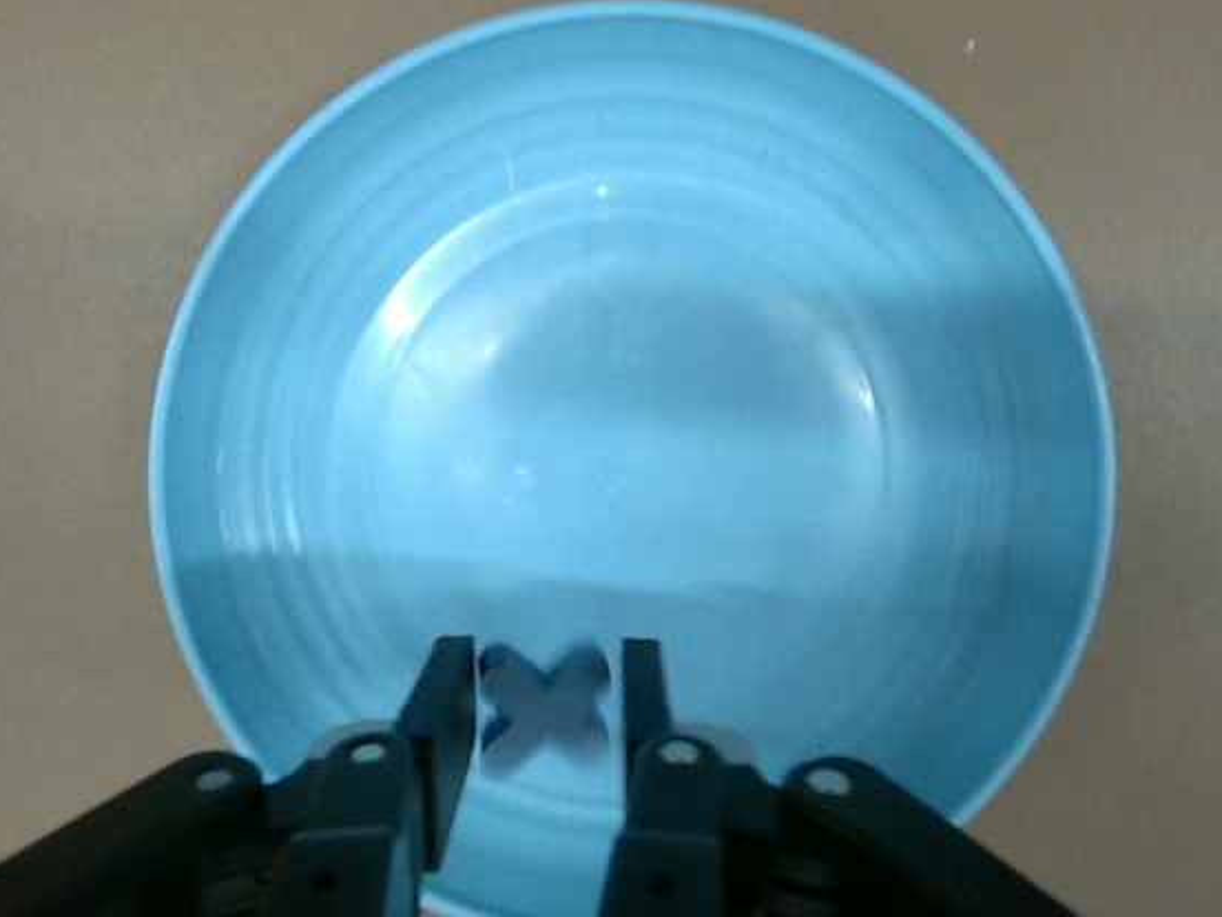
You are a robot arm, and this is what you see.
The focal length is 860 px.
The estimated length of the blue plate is 192 mm.
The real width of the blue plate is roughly 137 mm.
